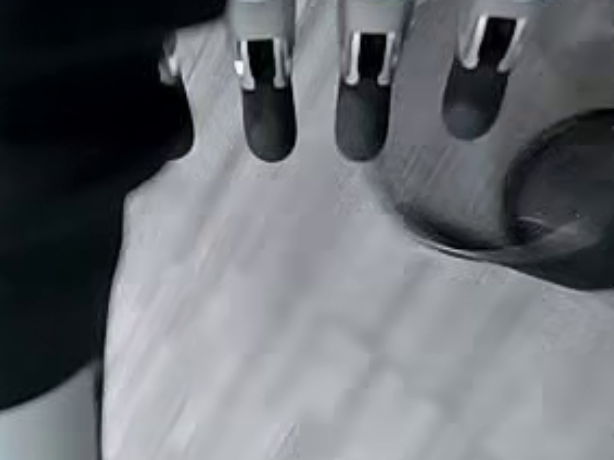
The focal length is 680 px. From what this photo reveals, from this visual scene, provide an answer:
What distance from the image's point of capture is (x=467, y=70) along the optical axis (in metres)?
0.171

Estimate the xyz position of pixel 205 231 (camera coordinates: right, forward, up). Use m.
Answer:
(-0.144, 0.954, -0.001)

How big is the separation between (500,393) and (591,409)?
0.266ft

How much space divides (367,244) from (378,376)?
0.500 ft

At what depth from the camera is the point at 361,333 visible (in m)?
0.783

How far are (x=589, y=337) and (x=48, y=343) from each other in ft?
2.185

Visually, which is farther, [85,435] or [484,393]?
[484,393]

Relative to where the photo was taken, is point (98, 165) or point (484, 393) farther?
point (484, 393)

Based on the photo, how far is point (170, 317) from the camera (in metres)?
0.957

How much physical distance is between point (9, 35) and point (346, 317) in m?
0.762

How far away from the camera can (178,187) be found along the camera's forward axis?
1005 millimetres

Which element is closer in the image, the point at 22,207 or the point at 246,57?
the point at 22,207

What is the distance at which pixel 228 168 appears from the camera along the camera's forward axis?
95.4 cm

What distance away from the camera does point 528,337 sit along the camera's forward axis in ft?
2.248

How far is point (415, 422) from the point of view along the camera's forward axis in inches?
28.65

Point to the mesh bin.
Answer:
(593, 196)

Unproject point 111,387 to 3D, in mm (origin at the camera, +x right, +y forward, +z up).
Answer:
(-296, 1000, -239)

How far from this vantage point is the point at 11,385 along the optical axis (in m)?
0.060
